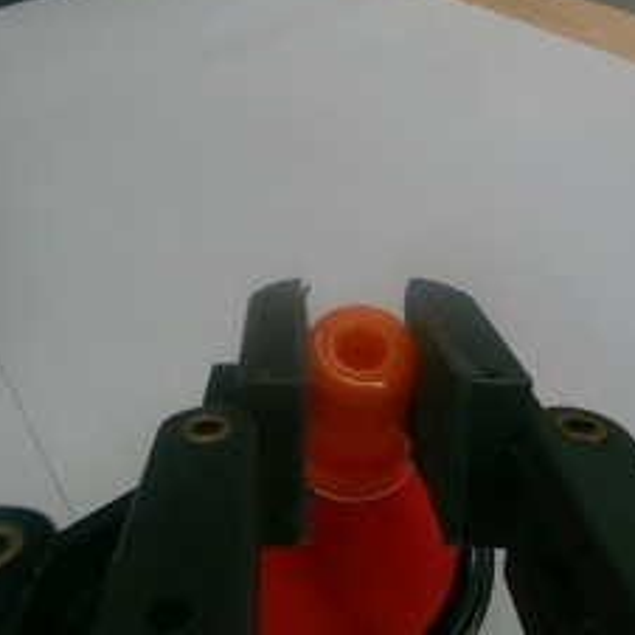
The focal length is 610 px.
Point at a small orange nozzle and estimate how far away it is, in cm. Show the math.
Position in the image: (363, 347)
Edge pixels: (363, 307), (363, 498)
Size in the image = 498 - 307 = 191 px
Physical size ~ 3.0 cm
Distance from the camera = focal length * physical size / size in the image = 610 * 3.0 / 191 = 9.6 cm
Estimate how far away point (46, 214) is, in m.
0.23
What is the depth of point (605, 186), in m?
0.22
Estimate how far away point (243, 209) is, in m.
0.22
